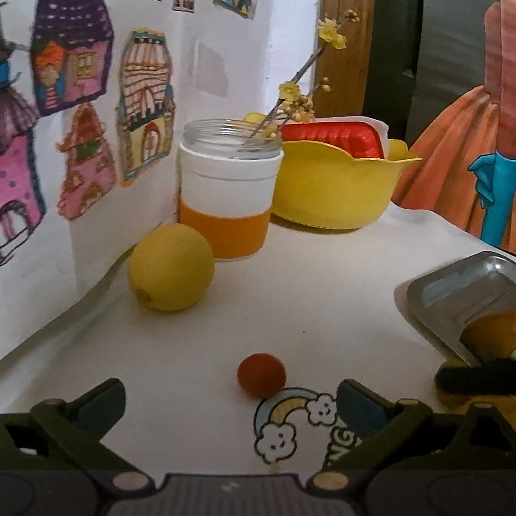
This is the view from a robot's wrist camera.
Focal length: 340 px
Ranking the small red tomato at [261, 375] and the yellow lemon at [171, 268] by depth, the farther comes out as the yellow lemon.
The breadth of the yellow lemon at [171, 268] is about 5.5 cm.
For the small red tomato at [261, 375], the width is 2.5 cm.
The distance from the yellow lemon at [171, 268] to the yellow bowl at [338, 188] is 18.1 cm.
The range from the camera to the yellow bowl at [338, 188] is 29.0 cm.
